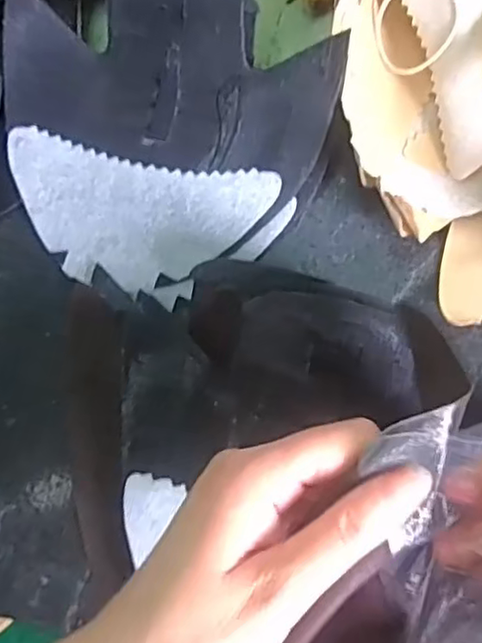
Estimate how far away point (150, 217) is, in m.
0.35
